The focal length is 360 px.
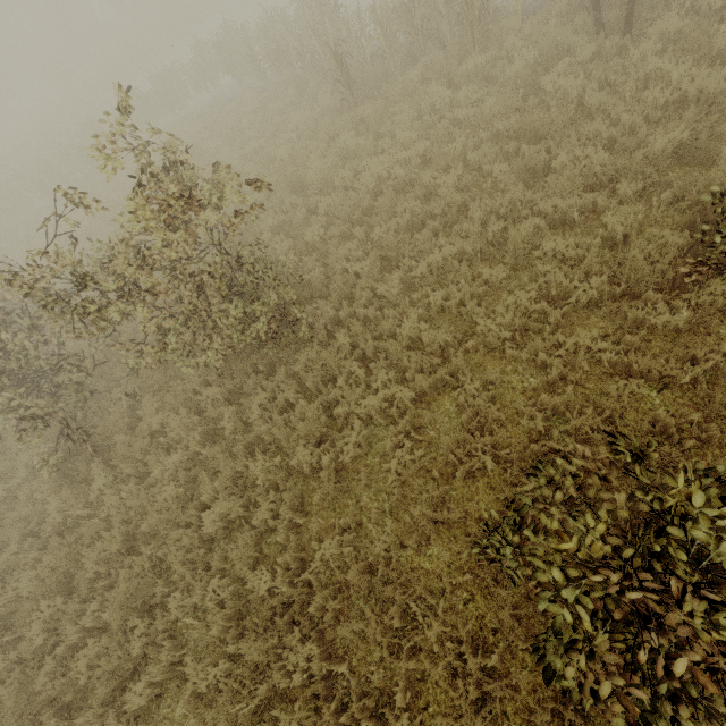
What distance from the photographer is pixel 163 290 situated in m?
5.27

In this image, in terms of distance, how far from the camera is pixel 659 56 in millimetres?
7012

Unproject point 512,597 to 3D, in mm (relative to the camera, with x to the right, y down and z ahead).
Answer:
(1677, 2634, 4082)

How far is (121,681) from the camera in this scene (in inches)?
214

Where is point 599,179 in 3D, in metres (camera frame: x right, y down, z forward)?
(4.12, -3.19, 6.32)

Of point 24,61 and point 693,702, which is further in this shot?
point 24,61

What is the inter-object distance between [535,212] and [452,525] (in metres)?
5.44

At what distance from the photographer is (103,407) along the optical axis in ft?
27.7

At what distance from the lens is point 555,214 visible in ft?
20.0

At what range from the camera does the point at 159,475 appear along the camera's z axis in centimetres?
690

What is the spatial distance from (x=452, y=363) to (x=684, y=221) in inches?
158

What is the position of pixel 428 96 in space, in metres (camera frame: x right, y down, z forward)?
(1.70, -6.94, 9.47)

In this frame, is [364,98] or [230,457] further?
[364,98]

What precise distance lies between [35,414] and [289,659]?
605cm

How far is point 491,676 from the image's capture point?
3.88 meters

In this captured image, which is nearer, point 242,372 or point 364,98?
point 242,372

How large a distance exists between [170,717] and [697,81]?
475 inches

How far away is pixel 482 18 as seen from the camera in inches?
373

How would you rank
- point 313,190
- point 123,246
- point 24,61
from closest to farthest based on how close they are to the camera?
point 123,246 → point 313,190 → point 24,61

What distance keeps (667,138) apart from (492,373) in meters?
4.55

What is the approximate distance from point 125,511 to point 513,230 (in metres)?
8.31

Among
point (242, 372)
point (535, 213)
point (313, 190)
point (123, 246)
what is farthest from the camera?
point (313, 190)

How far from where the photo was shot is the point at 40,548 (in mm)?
7230
